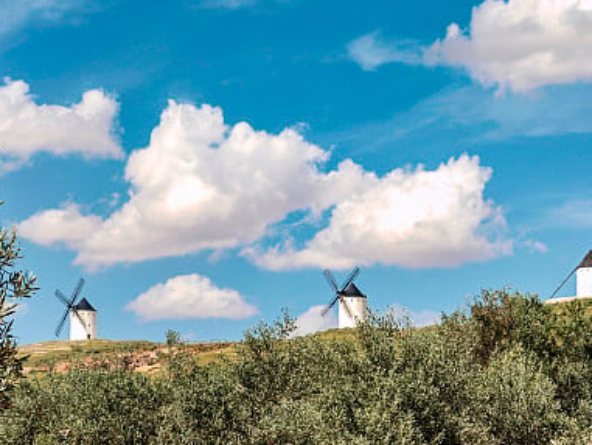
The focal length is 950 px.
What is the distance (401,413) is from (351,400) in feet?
6.32

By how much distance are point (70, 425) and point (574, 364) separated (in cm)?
3277

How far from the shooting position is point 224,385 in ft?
124

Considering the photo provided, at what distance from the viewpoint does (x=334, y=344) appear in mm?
34507

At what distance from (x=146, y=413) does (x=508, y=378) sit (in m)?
18.9

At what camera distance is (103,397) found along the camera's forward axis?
4219cm

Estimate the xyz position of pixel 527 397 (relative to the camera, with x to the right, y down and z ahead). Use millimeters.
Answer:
(6595, 4986, 26525)

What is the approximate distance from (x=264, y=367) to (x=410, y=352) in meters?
12.0

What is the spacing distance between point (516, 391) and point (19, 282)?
14.8m

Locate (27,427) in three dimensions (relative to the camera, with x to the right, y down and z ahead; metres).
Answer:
(-13.10, 10.05, 47.53)

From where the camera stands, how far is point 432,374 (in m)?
27.6

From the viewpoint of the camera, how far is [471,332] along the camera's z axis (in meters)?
34.3

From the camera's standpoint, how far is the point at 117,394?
42426 mm

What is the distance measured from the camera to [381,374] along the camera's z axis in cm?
2792

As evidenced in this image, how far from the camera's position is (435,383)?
91.0ft

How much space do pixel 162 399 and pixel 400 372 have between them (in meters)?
17.5

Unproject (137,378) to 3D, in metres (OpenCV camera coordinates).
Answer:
(-7.21, 7.19, 44.15)

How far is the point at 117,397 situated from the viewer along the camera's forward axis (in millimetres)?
42387
